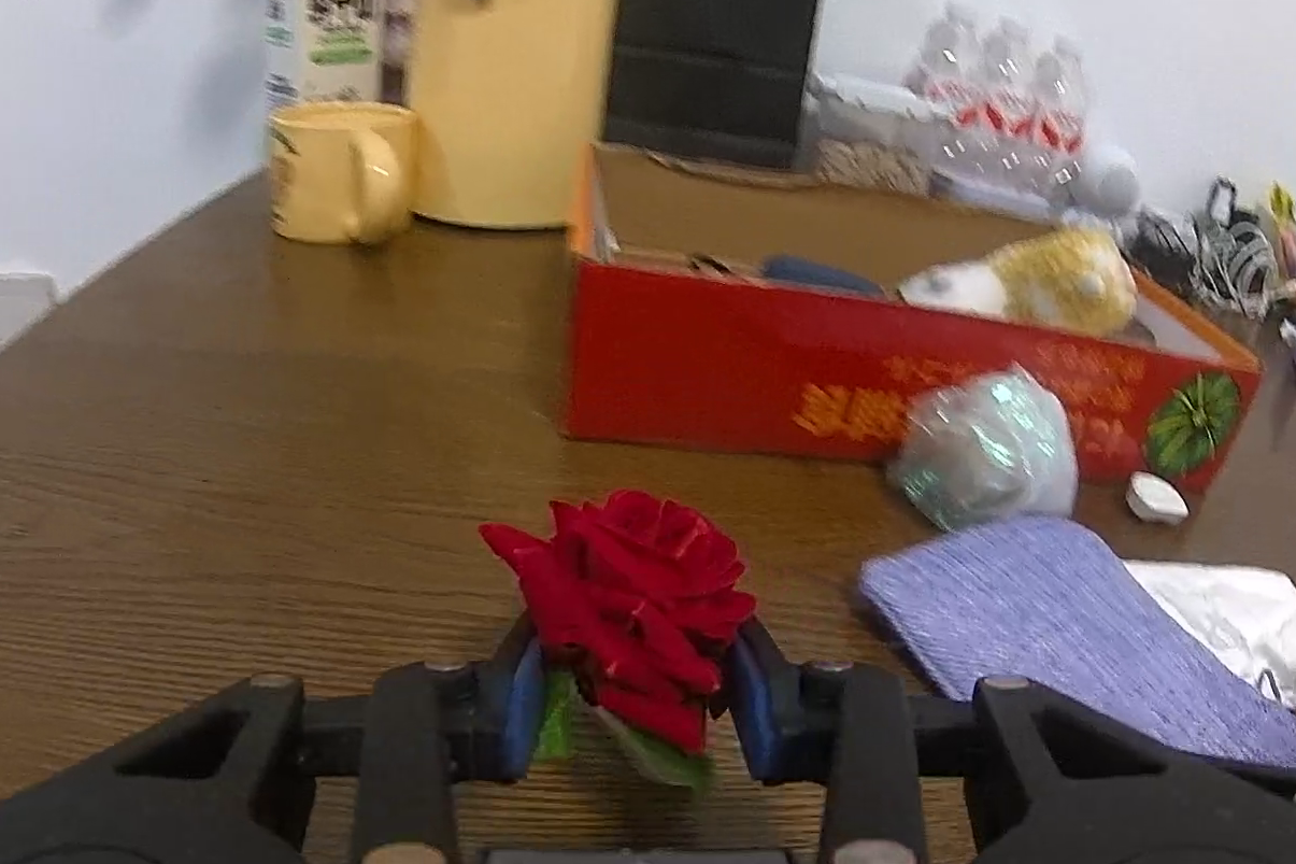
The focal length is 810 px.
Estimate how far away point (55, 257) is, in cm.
75.2
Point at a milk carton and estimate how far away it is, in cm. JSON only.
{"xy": [324, 2], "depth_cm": 49.8}
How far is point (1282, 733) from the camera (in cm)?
16.8
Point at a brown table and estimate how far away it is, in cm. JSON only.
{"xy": [216, 466], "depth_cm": 25.6}
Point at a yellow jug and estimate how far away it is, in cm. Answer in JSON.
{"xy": [518, 69], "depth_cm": 46.9}
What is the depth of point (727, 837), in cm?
16.4
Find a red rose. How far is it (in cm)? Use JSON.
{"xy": [636, 599], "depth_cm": 13.0}
